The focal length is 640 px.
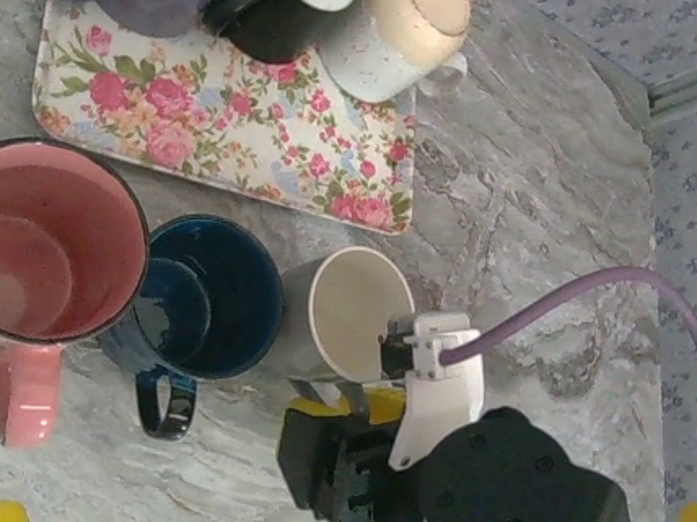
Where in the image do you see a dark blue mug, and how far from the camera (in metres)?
[204, 298], 0.418 metres

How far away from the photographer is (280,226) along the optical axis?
0.478 metres

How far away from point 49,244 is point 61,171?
0.298ft

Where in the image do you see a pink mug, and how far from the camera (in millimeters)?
(33, 247), 358 millimeters

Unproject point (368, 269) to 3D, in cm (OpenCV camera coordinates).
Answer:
(1.3, 0.6, 40.1)

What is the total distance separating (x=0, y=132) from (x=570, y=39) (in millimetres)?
666

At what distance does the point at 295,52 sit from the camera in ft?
1.592

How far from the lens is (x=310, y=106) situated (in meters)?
0.510

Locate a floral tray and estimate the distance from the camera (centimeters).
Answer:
(220,119), 45.8 centimeters

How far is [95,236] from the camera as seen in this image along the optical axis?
33.0 cm

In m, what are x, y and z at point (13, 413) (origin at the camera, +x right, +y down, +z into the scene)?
(-0.136, 0.062, 0.254)

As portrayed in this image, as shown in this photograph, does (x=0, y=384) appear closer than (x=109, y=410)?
Yes

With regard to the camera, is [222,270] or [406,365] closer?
[406,365]

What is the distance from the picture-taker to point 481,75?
65.9 centimetres

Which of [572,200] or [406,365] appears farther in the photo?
[572,200]

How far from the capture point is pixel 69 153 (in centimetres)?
27.7

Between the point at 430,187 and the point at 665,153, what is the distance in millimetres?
516

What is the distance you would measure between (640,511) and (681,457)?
0.146 metres

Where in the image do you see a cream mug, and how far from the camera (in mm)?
[407,13], 460 mm

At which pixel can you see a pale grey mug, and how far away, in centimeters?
[359, 313], 41.2 centimeters

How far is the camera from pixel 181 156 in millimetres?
436

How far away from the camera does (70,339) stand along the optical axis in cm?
26.1
